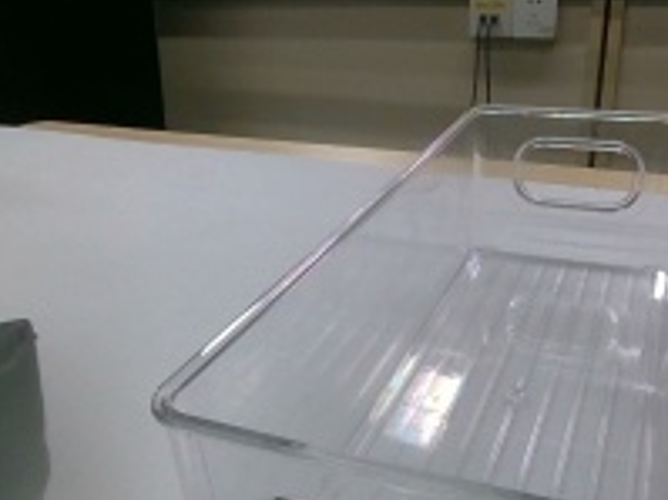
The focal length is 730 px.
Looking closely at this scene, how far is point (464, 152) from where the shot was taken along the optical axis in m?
0.330

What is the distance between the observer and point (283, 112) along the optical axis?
1.771 m

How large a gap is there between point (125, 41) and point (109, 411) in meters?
1.313

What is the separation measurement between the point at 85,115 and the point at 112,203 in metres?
1.139

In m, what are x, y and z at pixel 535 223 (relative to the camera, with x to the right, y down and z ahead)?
(0.099, -0.013, 0.361)

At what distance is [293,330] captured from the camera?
191 mm

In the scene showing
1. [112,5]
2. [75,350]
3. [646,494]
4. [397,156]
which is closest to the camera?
[646,494]

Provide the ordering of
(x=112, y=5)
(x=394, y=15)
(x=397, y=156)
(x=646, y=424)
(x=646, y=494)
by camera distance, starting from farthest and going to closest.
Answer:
1. (x=394, y=15)
2. (x=112, y=5)
3. (x=397, y=156)
4. (x=646, y=424)
5. (x=646, y=494)

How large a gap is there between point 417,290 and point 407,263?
0.069ft

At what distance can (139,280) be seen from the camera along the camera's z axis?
1.193 feet

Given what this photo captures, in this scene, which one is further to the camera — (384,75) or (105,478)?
(384,75)

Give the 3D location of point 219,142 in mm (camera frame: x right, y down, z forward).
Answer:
(-104, -97, 673)

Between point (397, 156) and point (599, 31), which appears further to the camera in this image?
point (599, 31)

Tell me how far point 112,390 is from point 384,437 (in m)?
0.106

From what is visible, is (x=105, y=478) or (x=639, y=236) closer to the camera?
(x=105, y=478)

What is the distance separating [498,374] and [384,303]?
0.056m

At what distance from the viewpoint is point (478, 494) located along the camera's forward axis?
116 millimetres

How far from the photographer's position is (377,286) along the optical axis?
245mm

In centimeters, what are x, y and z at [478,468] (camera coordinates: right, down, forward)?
(4.6, 6.9, 22.7)

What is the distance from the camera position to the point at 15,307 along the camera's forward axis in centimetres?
34.4

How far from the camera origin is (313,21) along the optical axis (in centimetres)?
164.9

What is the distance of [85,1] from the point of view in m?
1.428

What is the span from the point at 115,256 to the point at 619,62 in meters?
1.300
